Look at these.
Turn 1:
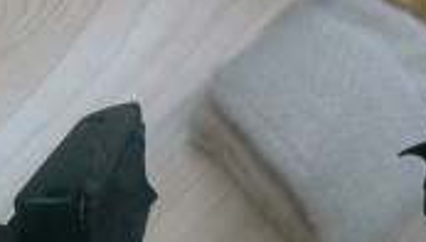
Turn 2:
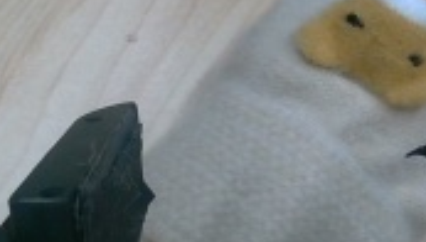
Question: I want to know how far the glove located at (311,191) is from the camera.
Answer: ~0.134 meters

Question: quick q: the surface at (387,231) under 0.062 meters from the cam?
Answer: no

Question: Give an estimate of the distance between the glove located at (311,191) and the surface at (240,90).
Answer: ~0.035 meters

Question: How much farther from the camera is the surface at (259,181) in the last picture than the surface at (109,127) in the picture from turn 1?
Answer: 0.039 meters

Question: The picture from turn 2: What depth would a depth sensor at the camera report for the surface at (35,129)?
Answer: ~0.186 meters

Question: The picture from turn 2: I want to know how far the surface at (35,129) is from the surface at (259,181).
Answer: ~0.089 meters

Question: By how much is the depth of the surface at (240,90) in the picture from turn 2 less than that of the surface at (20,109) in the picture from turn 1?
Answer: 0.044 meters

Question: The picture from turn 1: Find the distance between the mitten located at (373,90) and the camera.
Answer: ~0.160 meters

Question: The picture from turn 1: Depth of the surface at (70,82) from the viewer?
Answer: ~0.199 meters

